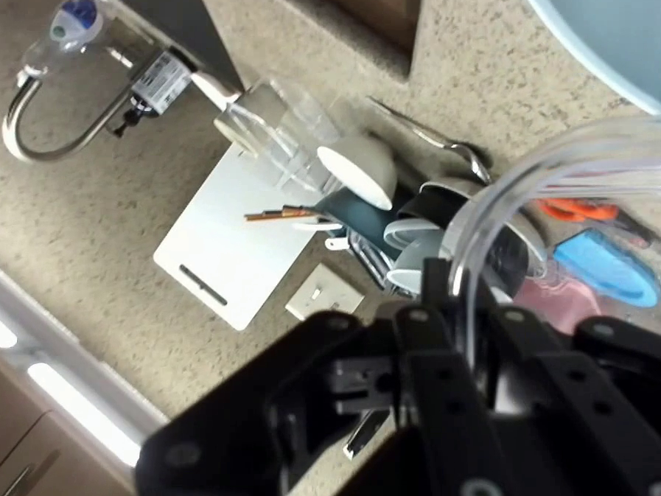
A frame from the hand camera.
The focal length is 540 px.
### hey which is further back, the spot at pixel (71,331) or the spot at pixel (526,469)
the spot at pixel (71,331)

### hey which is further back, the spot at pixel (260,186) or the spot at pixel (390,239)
the spot at pixel (260,186)

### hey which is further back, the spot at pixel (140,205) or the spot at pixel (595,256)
the spot at pixel (140,205)

